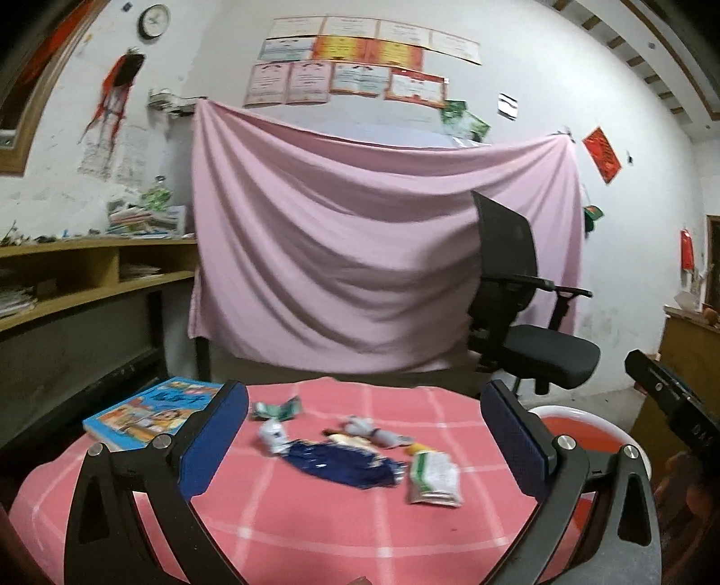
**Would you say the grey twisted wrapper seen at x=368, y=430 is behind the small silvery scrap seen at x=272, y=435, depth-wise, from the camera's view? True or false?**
True

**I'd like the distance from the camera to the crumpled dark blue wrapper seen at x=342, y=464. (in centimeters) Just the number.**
23.5

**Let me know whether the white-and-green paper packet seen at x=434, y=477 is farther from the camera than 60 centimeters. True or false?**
False

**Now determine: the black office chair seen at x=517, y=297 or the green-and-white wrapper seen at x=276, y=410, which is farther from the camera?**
black office chair

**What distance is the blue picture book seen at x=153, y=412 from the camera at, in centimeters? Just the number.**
24.6

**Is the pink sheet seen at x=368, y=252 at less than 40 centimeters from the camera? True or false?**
False

